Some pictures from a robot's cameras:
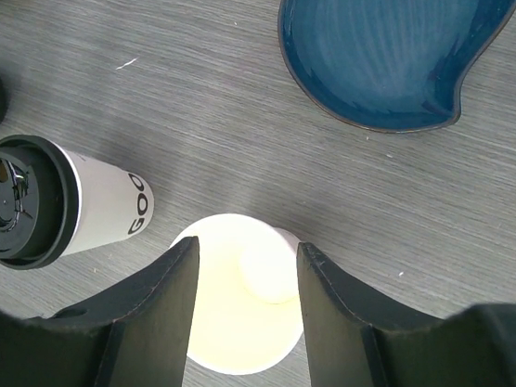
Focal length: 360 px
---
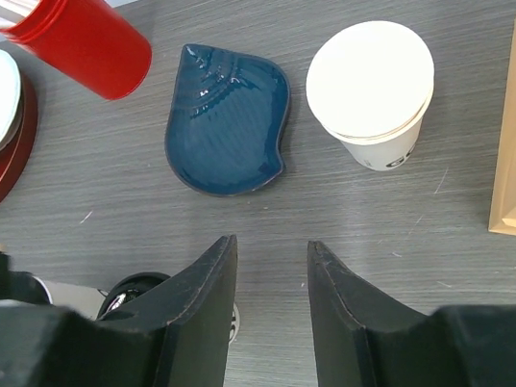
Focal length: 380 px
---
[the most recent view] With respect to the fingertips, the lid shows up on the right side of the frame.
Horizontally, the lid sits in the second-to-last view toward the left.
